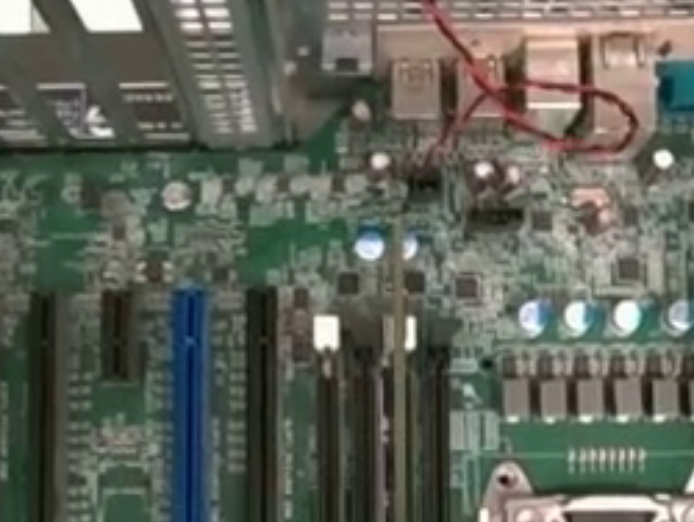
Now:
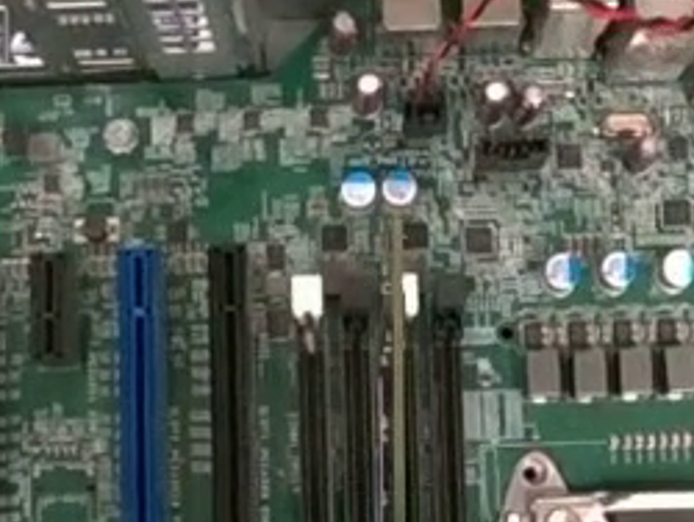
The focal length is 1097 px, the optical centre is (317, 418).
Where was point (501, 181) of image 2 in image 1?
[485, 240]
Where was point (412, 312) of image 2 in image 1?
[410, 346]
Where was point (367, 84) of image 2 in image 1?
[378, 160]
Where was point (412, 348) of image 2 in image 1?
[410, 375]
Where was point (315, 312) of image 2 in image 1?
[332, 345]
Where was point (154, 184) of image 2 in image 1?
[202, 236]
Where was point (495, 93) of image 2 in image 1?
[482, 170]
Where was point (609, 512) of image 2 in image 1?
[566, 511]
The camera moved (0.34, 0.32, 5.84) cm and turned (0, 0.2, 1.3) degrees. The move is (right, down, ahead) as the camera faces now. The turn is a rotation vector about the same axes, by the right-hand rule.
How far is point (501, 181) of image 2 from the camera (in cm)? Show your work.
Match in image 1: (485, 240)
Lens distortion: small
Without the rotation = (485, 240) rotated by (0, -0.2, -1.3) degrees = (477, 236)
Disparity in y = 236 - 181 = 55 px
Pixels from centre = 236 - 418 = -182 px
Depth = (focal length * move down - pixels from centre * move ahead) / disparity = (1097 * 0.32 - (-182) * 5.84) / 55 = (351.04 - (-1062.88)) / 55 = 1413.92 / 55 = 25.7 cm
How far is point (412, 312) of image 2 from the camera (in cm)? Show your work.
Match in image 1: (410, 346)
Lens distortion: small
Without the rotation = (410, 346) rotated by (0, -0.2, -1.3) degrees = (404, 344)
Disparity in y = 344 - 312 = 32 px
Pixels from centre = 344 - 418 = -74 px
Depth = (focal length * move down - pixels from centre * move ahead) / disparity = (1097 * 0.32 - (-74) * 5.84) / 32 = (351.04 - (-432.16)) / 32 = 783.2 / 32 = 24.5 cm
